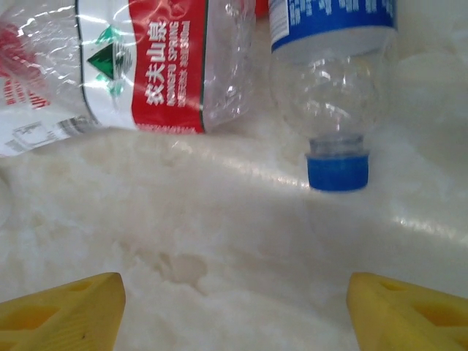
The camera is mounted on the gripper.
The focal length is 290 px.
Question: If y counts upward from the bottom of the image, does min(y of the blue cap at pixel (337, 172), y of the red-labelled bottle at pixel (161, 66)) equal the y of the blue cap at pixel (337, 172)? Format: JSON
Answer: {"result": "yes"}

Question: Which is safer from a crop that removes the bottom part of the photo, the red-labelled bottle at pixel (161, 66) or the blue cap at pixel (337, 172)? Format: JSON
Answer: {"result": "the red-labelled bottle"}

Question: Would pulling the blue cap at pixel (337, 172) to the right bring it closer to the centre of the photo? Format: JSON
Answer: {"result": "no"}

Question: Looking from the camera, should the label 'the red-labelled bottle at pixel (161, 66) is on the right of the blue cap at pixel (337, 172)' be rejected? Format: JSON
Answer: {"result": "yes"}

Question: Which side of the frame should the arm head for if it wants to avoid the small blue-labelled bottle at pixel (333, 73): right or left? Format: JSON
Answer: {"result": "left"}

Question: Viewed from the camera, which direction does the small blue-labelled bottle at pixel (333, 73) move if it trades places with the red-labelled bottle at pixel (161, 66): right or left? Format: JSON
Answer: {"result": "left"}

